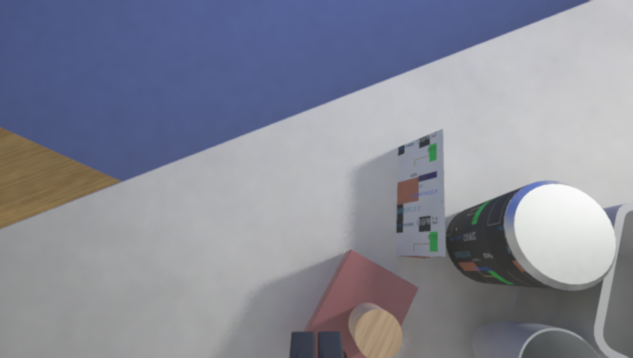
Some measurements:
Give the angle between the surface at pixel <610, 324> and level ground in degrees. approx. 0°
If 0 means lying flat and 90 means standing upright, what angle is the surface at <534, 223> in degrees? approx. 0°
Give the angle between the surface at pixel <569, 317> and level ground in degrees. approx. 90°
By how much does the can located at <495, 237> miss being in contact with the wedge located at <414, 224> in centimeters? approx. 2 centimeters
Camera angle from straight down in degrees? approx. 16°
